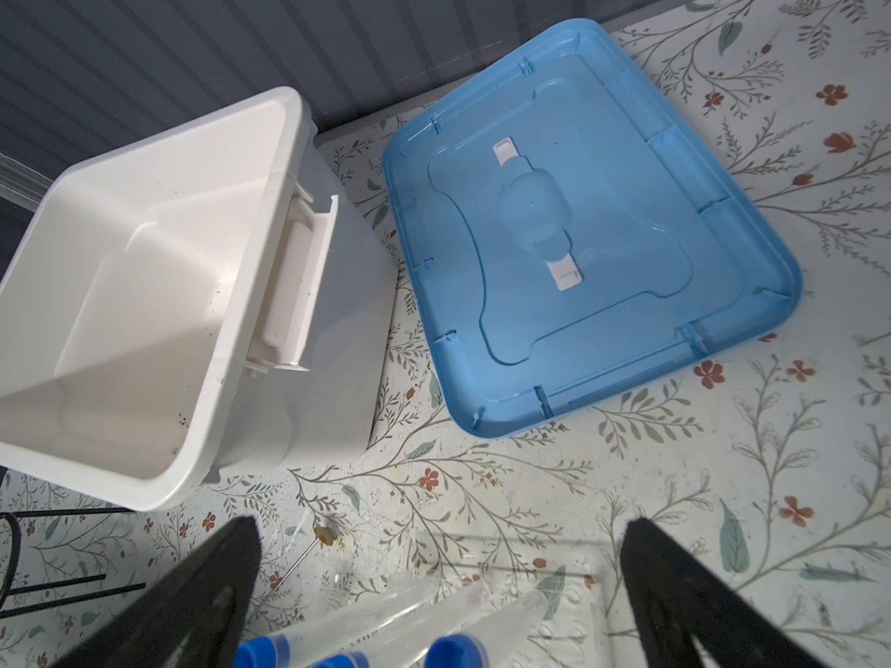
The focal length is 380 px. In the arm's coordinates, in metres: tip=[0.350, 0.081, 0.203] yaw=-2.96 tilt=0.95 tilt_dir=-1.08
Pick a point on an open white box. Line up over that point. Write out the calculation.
Open white box: pixel (100, 486)
Going straight down, the gripper lands at: (546, 516)
Gap right in the picture ≈ -0.187 m
Gap up in the picture ≈ 0.016 m
Picture right, in the arm's axes = (cos(yaw), sin(yaw)) = (cos(-2.96), sin(-2.96)) = (-0.984, -0.181)
Picture up, in the arm's axes = (-sin(yaw), cos(yaw)) = (0.181, -0.984)
Move = gap right · picture right + gap up · picture up = -0.187 · (-0.984, -0.181) + 0.016 · (0.181, -0.984) = (0.187, 0.018) m
Target = tip + move = (0.350, 0.081) + (0.187, 0.018) = (0.537, 0.099) m
Distance to move = √(0.187² + 0.018²) = 0.188 m
Lined up before moving (within 0.02 m)? 0.188 ≥ 0.02, so no
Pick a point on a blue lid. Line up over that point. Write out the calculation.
Blue lid: pixel (579, 231)
Going straight down, the gripper lands at: (546, 516)
Gap right in the picture ≈ 0.051 m
Gap up in the picture ≈ 0.197 m
Picture right, in the arm's axes = (cos(yaw), sin(yaw)) = (cos(-2.96), sin(-2.96)) = (-0.984, -0.181)
Picture up, in the arm's axes = (-sin(yaw), cos(yaw)) = (0.181, -0.984)
Move = gap right · picture right + gap up · picture up = 0.051 · (-0.984, -0.181) + 0.197 · (0.181, -0.984) = (-0.015, -0.203) m
Target = tip + move = (0.350, 0.081) + (-0.015, -0.203) = (0.335, -0.122) m
Distance to move = √((-0.015)² + (-0.203)²) = 0.204 m
Lined up before moving (within 0.02 m)? 0.204 ≥ 0.02, so no
